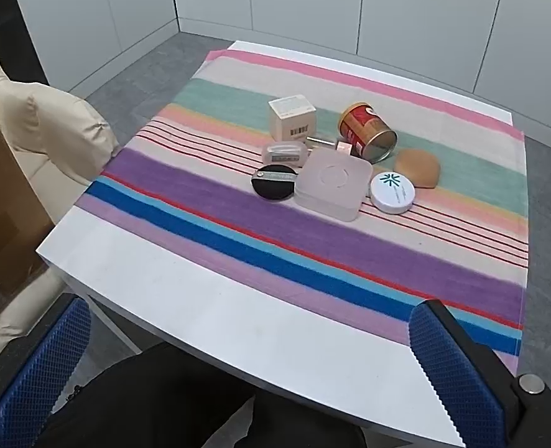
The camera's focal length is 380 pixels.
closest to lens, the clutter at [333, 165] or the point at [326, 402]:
point at [326, 402]
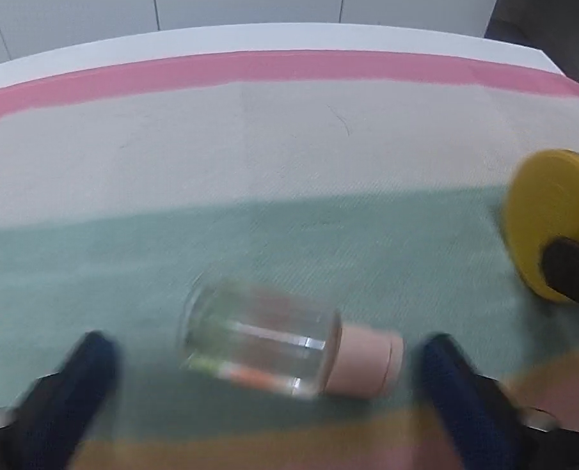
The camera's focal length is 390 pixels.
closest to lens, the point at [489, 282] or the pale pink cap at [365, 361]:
pale pink cap at [365, 361]
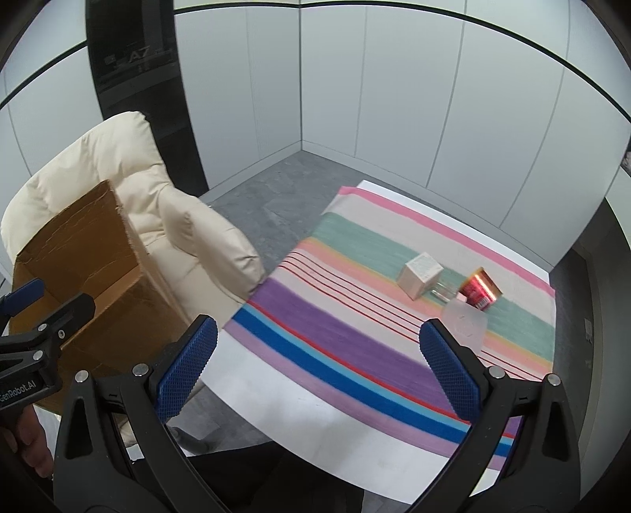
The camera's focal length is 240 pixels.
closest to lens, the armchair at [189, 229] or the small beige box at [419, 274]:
small beige box
